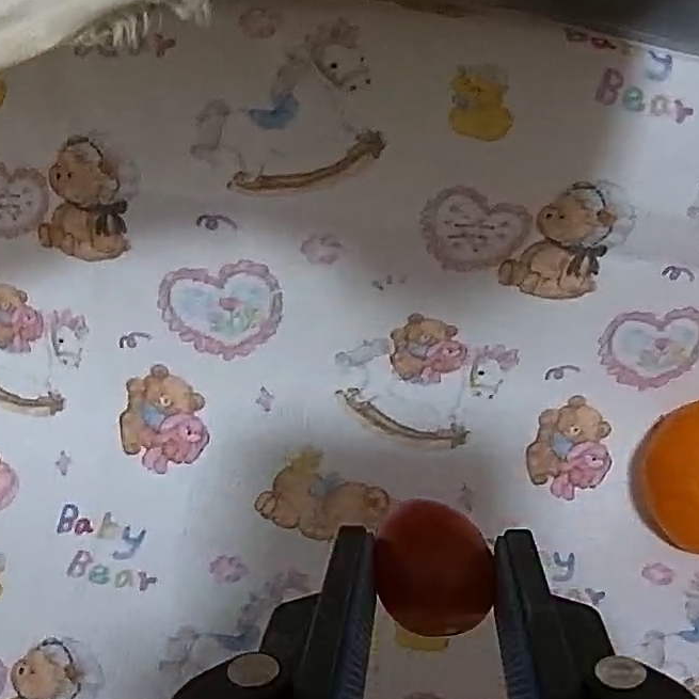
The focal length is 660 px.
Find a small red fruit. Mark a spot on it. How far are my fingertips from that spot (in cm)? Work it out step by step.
Where the fingertips would meet: at (425, 548), depth: about 13.1 cm
Small red fruit: at (433, 568), depth: about 11.6 cm
Ahead = object depth - fingertip depth = 11.6 - 13.1 = -1.5 cm
Right of the fingertips: about 0.1 cm
Down from the fingertips: about 0.0 cm
Total distance = sqrt(ahead^2 + right^2 + down^2) = sqrt((-1.5)^2 + 0.1^2 + 0.0^2) = 1.5 cm
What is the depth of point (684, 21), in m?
0.153
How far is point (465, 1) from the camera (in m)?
0.146
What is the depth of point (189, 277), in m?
0.173
